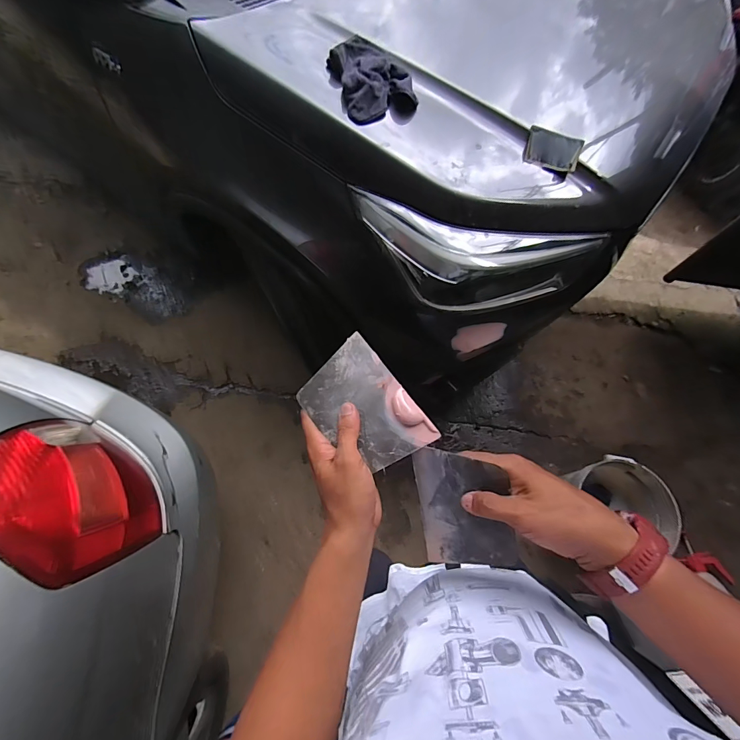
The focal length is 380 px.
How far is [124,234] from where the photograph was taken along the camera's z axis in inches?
71.07

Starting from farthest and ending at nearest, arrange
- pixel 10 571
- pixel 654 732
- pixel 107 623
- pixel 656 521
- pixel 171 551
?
1. pixel 656 521
2. pixel 171 551
3. pixel 107 623
4. pixel 10 571
5. pixel 654 732

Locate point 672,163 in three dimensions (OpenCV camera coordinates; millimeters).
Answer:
(758, -518, 947)

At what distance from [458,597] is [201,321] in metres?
1.59

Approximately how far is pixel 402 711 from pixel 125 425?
85.8 cm

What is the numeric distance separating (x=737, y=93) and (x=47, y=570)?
9.070ft

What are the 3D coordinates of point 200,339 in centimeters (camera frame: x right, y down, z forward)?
(-73.0, -13.2, 162.6)

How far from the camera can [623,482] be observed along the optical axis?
4.155 feet

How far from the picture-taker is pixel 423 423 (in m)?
0.40

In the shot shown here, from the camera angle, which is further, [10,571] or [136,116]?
[136,116]

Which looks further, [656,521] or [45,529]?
[656,521]

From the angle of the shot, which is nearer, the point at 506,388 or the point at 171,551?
the point at 171,551

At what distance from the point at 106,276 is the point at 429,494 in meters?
1.91

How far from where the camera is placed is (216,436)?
1.49 metres

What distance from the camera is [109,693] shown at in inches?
23.97

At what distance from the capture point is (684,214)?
1914 mm

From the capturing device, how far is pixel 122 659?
63.8cm

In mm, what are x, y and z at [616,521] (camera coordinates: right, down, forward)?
(206, 127, 316)

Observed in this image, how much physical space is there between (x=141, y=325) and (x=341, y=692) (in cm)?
171.4

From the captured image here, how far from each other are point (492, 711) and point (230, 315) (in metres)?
1.55

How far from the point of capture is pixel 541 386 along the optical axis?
1.56m

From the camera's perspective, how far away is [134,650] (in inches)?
26.16

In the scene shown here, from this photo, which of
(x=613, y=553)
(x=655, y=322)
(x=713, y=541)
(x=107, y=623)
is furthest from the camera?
(x=655, y=322)
